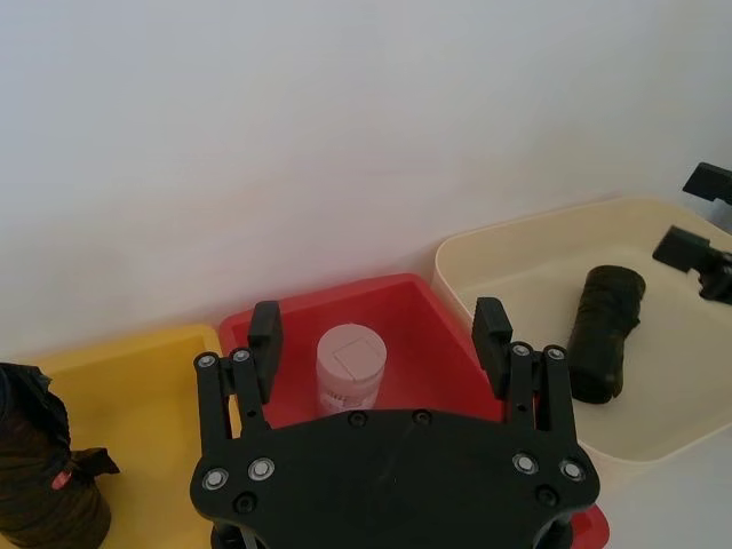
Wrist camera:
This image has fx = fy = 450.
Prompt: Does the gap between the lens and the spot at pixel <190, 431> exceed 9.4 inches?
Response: Yes.

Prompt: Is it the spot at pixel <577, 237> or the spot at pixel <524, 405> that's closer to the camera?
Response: spot at pixel <524, 405>

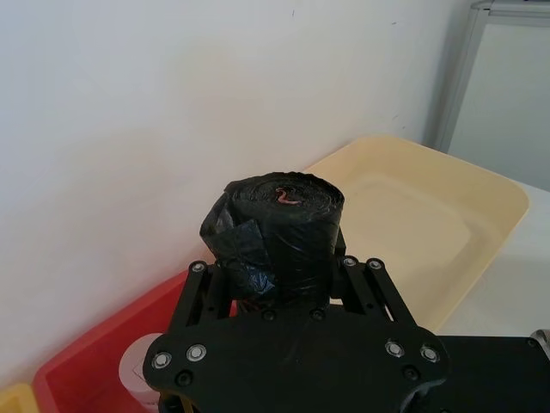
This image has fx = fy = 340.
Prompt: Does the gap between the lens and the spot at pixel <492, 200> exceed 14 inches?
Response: Yes.

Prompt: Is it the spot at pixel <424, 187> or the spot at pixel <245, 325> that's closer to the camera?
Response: spot at pixel <245, 325>

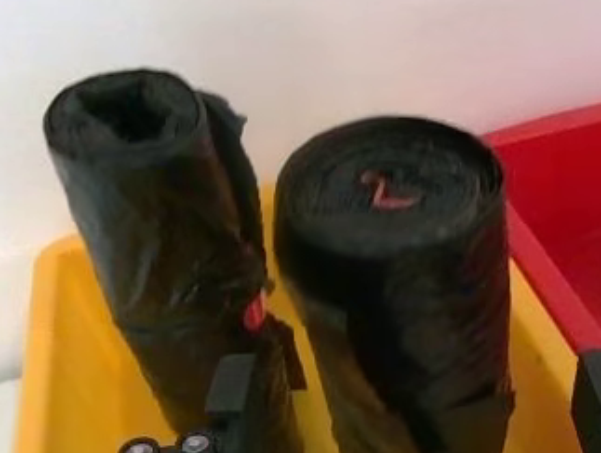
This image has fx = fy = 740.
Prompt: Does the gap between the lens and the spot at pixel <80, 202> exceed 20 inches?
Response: No.

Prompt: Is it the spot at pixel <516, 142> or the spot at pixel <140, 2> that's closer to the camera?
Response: spot at pixel <140, 2>

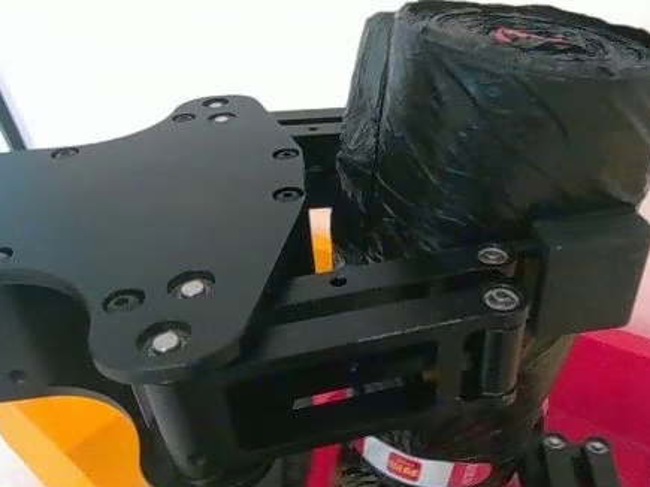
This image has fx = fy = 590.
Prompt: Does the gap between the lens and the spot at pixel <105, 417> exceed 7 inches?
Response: Yes.

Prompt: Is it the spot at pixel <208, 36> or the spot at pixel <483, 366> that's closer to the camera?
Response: spot at pixel <483, 366>

